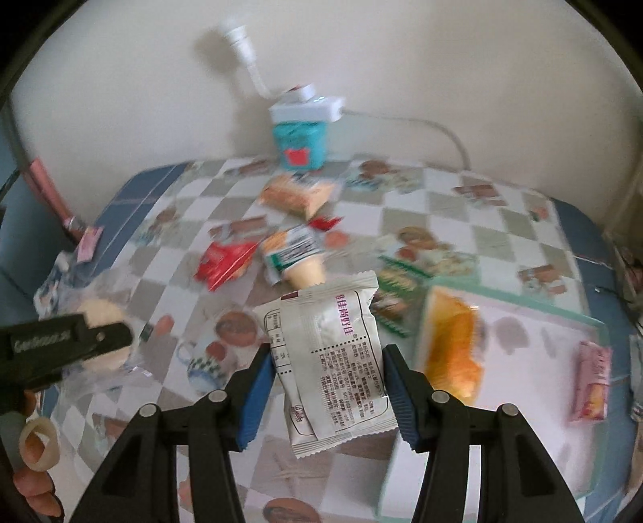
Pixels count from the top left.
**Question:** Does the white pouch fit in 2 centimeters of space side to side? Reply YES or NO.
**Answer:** NO

